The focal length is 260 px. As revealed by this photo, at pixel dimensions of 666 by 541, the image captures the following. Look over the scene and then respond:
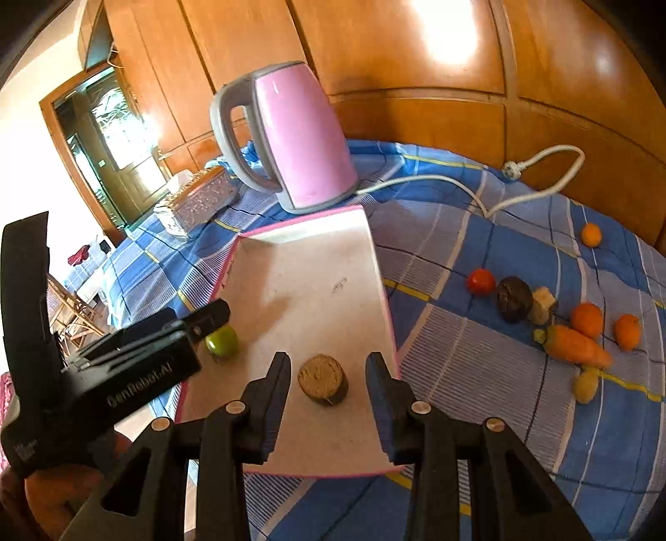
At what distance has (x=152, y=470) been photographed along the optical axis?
0.142 ft

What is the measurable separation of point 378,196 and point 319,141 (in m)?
0.12

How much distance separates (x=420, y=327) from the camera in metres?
0.22

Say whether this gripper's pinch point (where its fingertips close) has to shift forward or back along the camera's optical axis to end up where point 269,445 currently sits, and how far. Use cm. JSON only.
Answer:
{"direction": "back", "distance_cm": 6.0}

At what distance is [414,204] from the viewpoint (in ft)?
1.09

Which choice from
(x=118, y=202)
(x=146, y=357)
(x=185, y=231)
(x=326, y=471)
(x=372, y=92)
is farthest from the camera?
(x=118, y=202)

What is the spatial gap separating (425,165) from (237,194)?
0.41 m

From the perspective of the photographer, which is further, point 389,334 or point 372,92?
point 372,92

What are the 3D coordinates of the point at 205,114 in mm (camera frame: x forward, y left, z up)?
(644, 413, 596)

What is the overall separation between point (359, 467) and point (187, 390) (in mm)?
164

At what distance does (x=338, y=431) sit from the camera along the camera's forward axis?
0.17 metres

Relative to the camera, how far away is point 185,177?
0.46 m

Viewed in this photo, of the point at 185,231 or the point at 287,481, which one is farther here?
the point at 185,231

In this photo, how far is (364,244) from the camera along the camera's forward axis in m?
0.30

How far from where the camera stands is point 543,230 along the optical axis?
0.829ft

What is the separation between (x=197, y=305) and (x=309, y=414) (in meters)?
0.22

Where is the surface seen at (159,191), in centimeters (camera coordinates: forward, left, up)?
(310.0, 258.1, 152.6)

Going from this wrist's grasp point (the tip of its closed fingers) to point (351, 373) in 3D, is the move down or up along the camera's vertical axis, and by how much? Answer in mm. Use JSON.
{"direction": "down", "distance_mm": 31}

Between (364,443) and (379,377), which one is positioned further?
(364,443)

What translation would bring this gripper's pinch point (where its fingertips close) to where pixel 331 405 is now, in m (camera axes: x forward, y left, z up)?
(0.056, -0.002, -0.053)

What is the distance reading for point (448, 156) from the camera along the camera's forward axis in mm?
379

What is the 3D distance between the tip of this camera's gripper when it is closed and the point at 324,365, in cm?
5.6

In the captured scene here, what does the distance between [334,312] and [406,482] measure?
166mm

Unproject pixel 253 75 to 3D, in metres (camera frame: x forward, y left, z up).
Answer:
(0.238, 0.098, 0.284)

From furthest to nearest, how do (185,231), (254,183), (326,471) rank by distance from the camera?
(185,231), (254,183), (326,471)

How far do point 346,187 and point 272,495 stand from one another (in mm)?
397

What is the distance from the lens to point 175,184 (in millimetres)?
444
